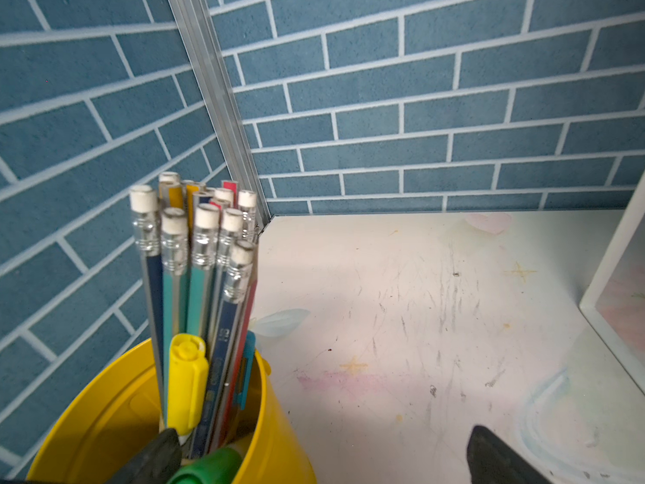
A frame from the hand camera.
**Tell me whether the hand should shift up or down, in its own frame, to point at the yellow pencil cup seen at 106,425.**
You'd move down.

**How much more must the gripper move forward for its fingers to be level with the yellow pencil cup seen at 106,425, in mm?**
Looks like 32 mm.

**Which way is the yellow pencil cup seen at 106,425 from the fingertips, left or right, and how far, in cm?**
Just about 10.7 cm to the left.

